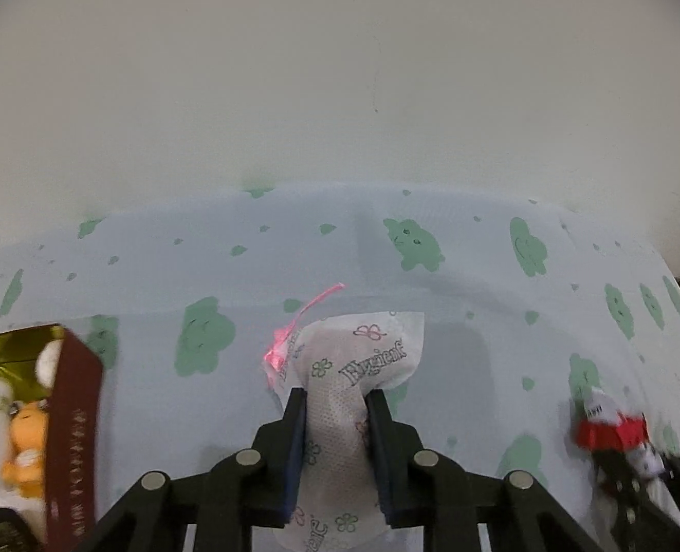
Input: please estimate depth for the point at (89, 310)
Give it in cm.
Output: ~21.9 cm
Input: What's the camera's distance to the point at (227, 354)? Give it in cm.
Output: ~20.3 cm
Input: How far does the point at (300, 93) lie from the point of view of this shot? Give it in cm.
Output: ~24.8 cm
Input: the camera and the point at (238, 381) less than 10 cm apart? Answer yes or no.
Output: no
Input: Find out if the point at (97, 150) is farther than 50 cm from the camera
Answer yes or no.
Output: no
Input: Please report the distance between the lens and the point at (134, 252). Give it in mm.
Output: ~260 mm
